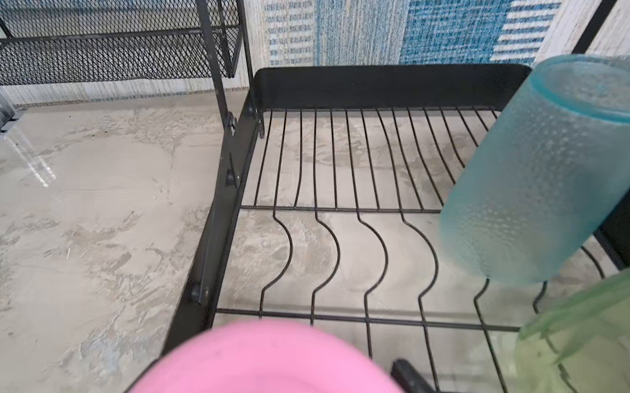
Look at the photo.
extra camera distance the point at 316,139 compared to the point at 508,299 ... 12.8 cm
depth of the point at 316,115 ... 36.6 cm
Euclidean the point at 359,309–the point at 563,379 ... 10.2 cm
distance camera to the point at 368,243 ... 24.3 cm
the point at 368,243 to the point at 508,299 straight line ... 9.5 cm
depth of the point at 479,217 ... 20.9 cm
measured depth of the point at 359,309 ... 20.6 cm
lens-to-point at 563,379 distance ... 15.8 cm
